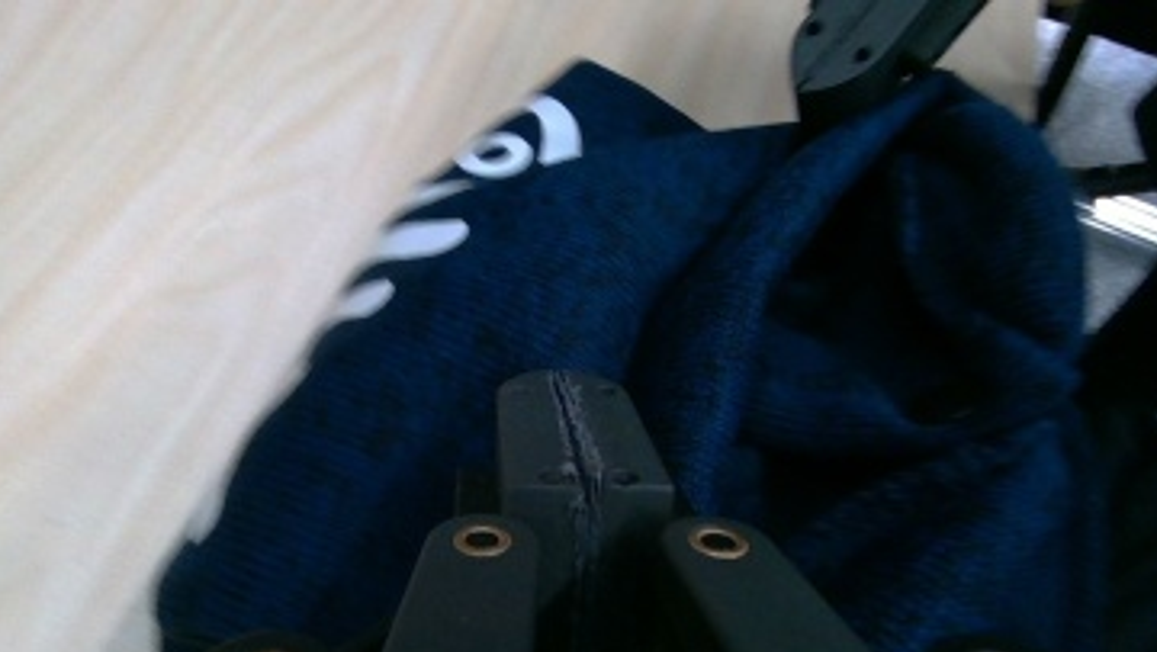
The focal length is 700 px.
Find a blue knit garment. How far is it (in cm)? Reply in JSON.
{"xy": [798, 415], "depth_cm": 12.9}
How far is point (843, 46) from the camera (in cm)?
14.3
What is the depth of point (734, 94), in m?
0.269
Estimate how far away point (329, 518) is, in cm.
10.5
